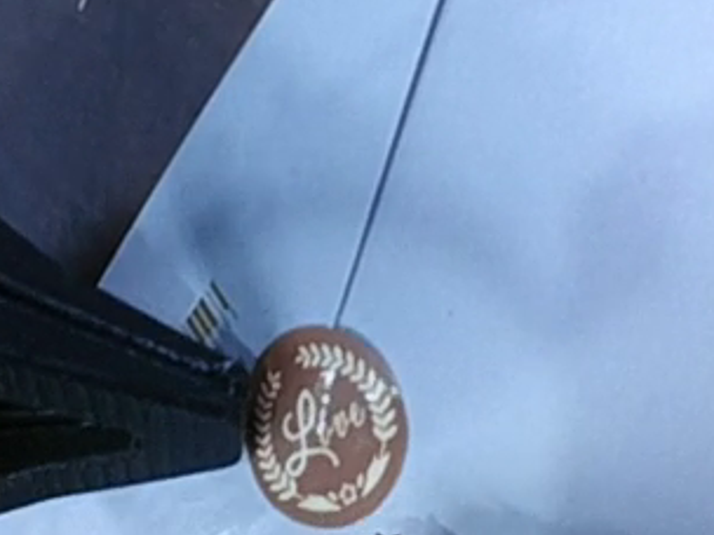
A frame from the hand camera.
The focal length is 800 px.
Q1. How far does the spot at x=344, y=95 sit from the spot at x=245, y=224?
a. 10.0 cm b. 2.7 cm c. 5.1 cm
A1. b

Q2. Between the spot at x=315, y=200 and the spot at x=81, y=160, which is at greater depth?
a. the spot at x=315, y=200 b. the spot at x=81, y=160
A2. b

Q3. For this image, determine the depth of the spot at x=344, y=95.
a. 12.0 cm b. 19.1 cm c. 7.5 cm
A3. a

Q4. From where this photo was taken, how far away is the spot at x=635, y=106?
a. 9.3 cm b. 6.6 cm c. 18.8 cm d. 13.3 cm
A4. a

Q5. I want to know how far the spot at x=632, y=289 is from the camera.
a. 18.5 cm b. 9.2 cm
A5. b

